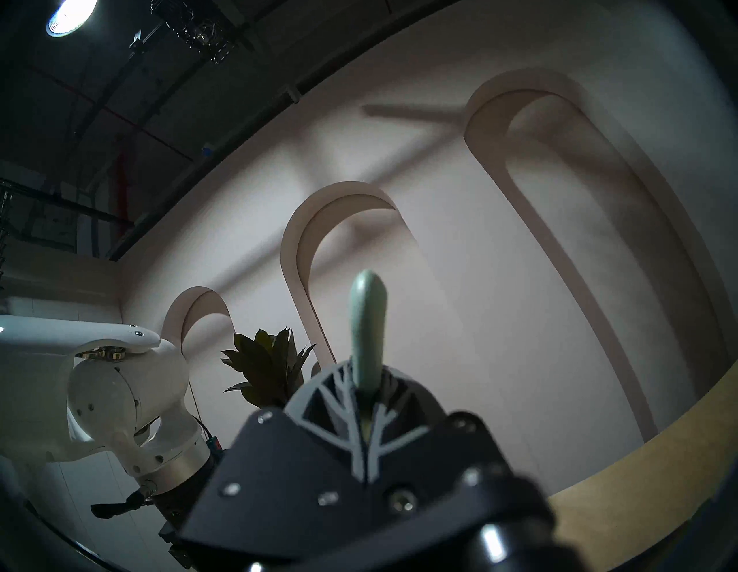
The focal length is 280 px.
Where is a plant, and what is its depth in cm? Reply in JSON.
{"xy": [270, 362], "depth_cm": 138.5}
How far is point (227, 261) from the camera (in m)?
1.917
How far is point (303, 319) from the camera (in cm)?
167.0
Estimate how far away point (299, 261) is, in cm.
194.1
